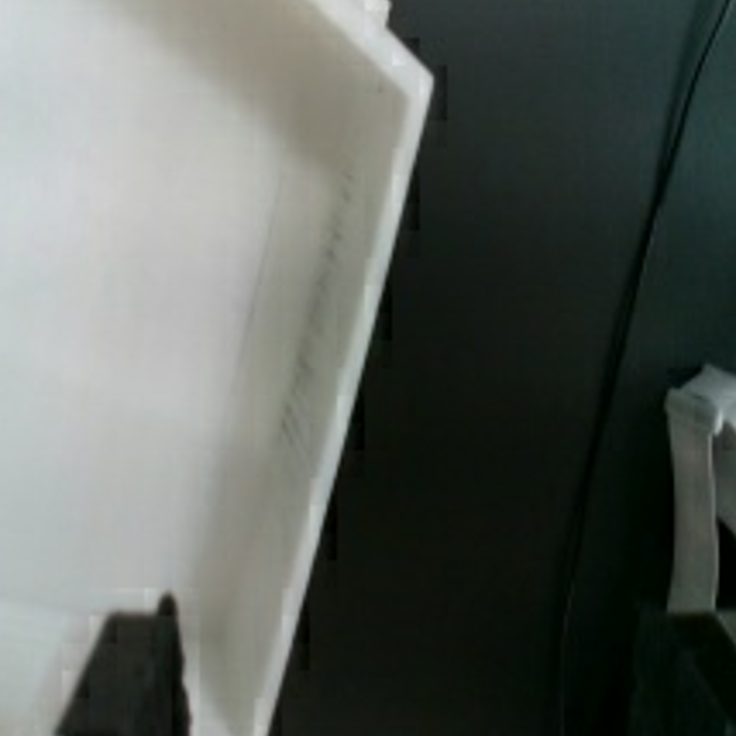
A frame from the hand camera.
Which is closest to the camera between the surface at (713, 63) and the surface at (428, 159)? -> surface at (428, 159)
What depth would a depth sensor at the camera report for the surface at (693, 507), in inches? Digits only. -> 15.5
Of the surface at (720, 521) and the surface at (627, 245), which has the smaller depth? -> surface at (627, 245)
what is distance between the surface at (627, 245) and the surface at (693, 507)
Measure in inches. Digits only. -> 5.3
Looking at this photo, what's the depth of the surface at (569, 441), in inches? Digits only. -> 13.7
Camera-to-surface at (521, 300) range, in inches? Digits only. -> 12.0
